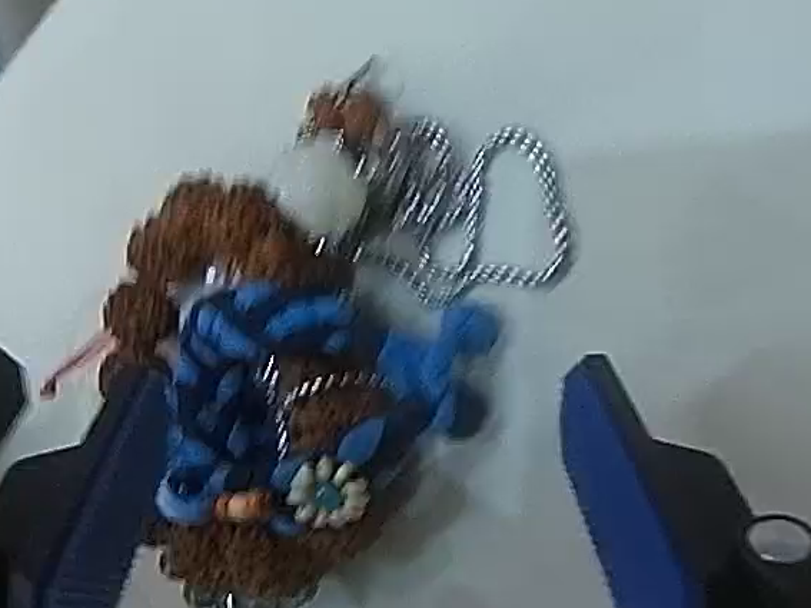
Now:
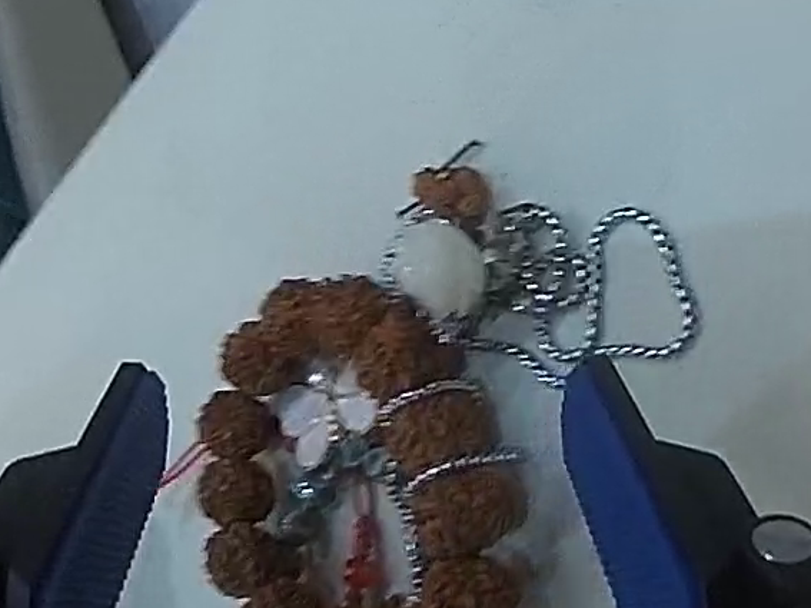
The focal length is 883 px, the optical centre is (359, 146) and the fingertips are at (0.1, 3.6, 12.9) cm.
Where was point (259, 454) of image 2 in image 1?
[161, 344]
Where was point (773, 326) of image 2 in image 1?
[656, 262]
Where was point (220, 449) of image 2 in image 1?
[125, 338]
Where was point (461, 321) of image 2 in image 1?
[340, 239]
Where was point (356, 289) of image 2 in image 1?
[246, 199]
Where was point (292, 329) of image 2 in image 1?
[188, 231]
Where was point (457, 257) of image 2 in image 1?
[337, 179]
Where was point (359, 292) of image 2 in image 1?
[248, 203]
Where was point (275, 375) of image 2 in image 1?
[175, 270]
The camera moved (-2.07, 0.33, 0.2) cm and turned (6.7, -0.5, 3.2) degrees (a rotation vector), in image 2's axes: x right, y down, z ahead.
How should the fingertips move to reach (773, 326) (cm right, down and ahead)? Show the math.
Same point in image 1: (656, 262)
Lens distortion: too large to triangulate
Depth by eye ≈ 14.5 cm
Right of the camera ≈ 7.5 cm
Down from the camera ≈ 3.3 cm
Offset = (right, down, depth) - fingertips = (7.5, 3.3, 14.5) - (0.1, 3.6, 12.9) = (7.4, -0.3, 1.6) cm
Would the fingertips close on that exact spot? no
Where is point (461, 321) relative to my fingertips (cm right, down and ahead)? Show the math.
Same point in image 1: (340, 239)
Lens distortion: small
With the camera's turn undone = (340, 239) rotated by (-6.7, 0.5, -3.2) degrees = (356, 346)
Parallax in x = 356 - 461 = -105 px
Pixels from centre = 356 - 359 = -3 px
Depth = (focal length * move right - pixels from centre * move ahead) / parallax = (883 * (-2.07) - (-3) * 0.2) / (-105) = (-1827.81 - (-0.6)) / (-105) = -1827.21 / (-105) = 17.4 cm
Right of the camera = (x - centre x) * depth / focal length = (461 - 359) * 17.4 / 883 = 2.0 cm
Down from the camera = (y - centre y) * depth / focal length = (321 - 146) * 17.4 / 883 = 3.4 cm
Offset = (right, down, depth) - fingertips = (2.0, 3.4, 17.4) - (0.1, 3.6, 12.9) = (1.9, -0.2, 4.5) cm
Would the fingertips close on that exact spot? no
